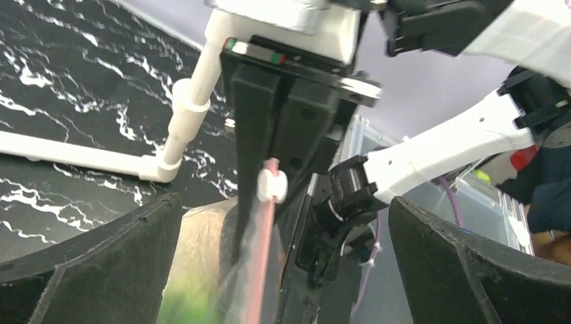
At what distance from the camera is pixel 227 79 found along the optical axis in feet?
0.612

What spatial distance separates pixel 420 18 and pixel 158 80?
50.1 cm

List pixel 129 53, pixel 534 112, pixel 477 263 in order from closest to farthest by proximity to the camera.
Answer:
pixel 477 263 < pixel 534 112 < pixel 129 53

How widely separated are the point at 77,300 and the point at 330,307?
0.504 meters

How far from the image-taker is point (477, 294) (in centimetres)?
7.9

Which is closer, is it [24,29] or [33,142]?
[33,142]

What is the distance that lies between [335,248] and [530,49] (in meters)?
0.384

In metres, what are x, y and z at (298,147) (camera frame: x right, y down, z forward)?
(0.007, -0.007, 0.181)

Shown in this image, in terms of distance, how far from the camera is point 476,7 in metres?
0.217

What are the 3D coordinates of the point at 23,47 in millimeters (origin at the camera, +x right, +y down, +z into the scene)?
(-393, -171, 533)

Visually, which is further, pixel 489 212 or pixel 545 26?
pixel 489 212

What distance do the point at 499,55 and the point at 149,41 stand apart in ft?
1.902

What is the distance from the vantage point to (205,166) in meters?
0.566

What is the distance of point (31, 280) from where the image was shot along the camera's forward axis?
64mm

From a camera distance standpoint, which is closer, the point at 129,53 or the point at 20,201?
the point at 20,201

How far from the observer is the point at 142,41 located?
0.649 m

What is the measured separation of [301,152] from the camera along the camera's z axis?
0.183 meters

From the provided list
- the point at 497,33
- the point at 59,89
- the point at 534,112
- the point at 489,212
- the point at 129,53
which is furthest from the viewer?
the point at 489,212

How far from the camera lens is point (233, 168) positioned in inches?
23.14

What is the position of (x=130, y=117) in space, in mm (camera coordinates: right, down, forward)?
(-239, -69, 552)

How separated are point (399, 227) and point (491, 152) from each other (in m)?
0.346

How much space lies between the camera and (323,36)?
15.8 cm

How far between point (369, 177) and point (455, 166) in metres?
0.109
